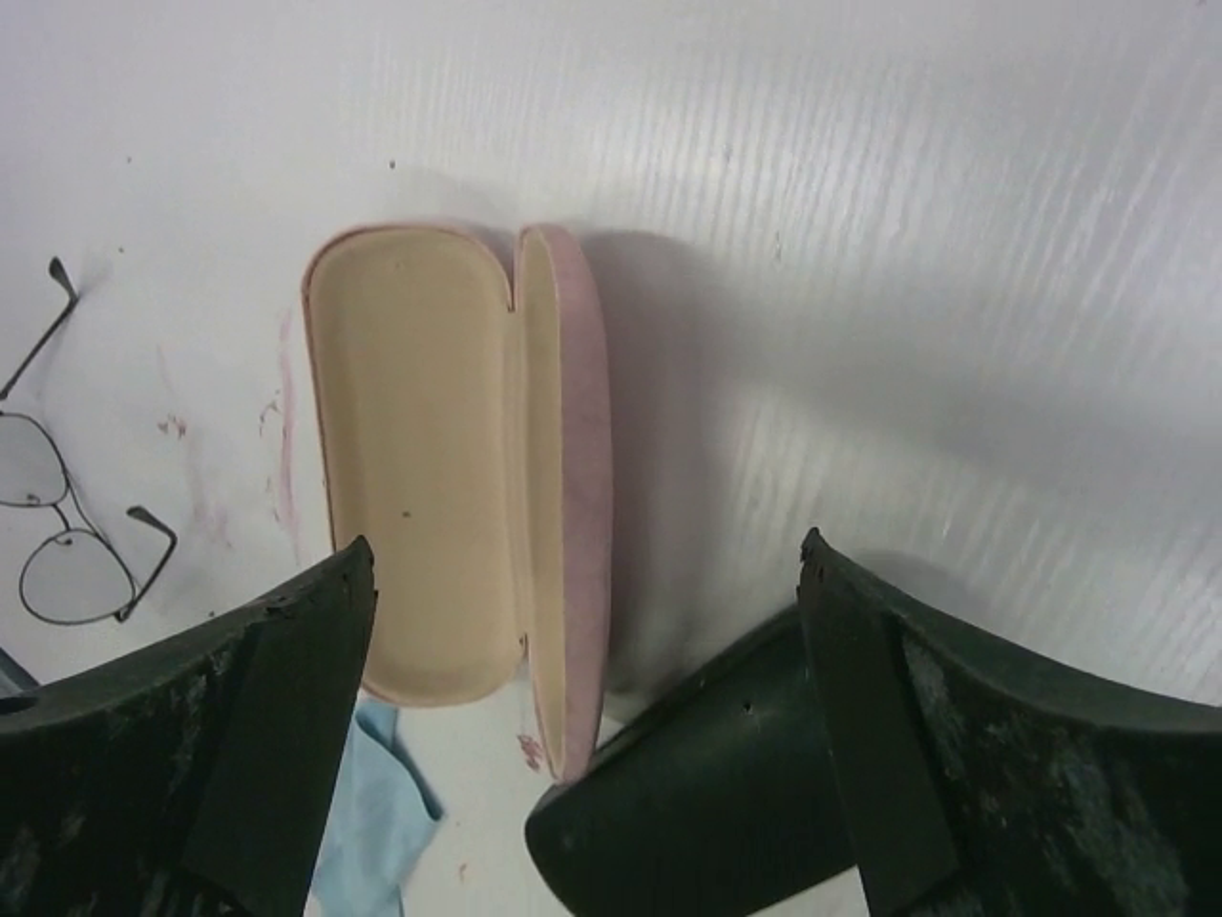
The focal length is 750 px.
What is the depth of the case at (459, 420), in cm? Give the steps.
True span ≈ 15.5 cm
Edges: (450, 228), (473, 697)
Apparent span = √((473 − 450)² + (697 − 228)²) = 470 px
Depth = focal length × true span ÷ apparent span = 750 × 15.5 ÷ 470 = 24.7 cm
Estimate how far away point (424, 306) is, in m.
0.231
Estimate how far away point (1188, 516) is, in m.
0.158
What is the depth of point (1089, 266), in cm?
15.6
